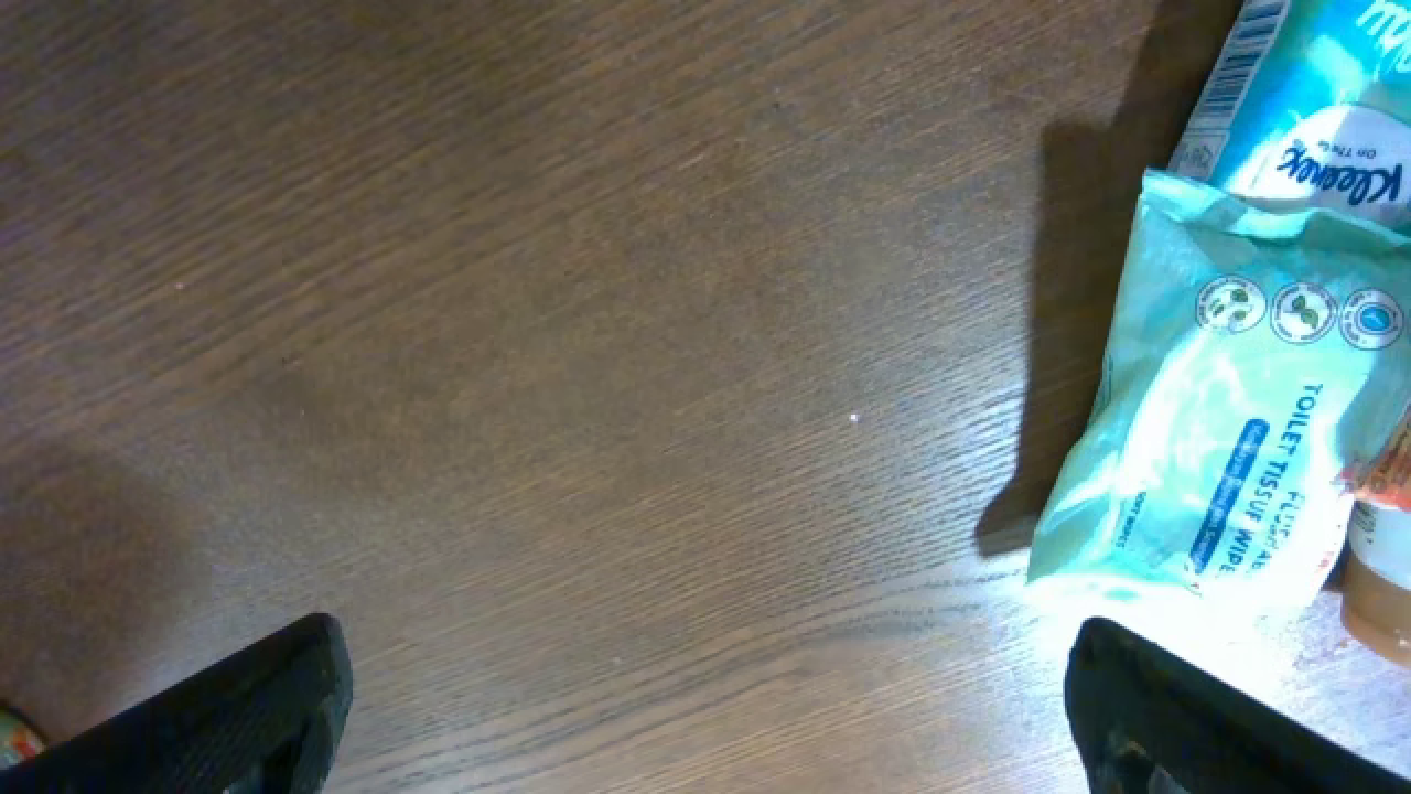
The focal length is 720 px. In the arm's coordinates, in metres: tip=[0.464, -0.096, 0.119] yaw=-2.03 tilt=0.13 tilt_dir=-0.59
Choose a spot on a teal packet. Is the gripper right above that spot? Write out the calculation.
Teal packet: pixel (1257, 362)
Where the gripper would land: (694, 386)
Gap right in the picture ≈ 0.134 m
Gap up in the picture ≈ 0.020 m
Picture right, in the arm's axes = (cos(yaw), sin(yaw)) = (cos(-2.03), sin(-2.03)) = (-0.443, -0.896)
Picture up, in the arm's axes = (-sin(yaw), cos(yaw)) = (0.896, -0.443)
Move = gap right × picture right + gap up × picture up = 0.134 × (-0.443, -0.896) + 0.020 × (0.896, -0.443) = (-0.041, -0.129) m
Goal = tip + move = (0.464, -0.096) + (-0.041, -0.129) = (0.423, -0.225) m
Length of the move = √((-0.041)² + (-0.129)²) = 0.135 m
Lined up (within 0.02 m)? 0.135 ≥ 0.02, so no
